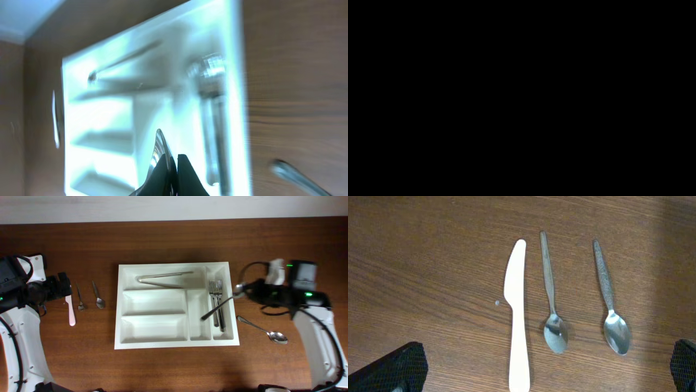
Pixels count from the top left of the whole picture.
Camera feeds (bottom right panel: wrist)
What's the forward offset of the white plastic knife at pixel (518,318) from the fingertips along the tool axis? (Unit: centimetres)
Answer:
16.8 cm.
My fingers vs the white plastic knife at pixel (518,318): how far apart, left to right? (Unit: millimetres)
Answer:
Left: 37 mm.
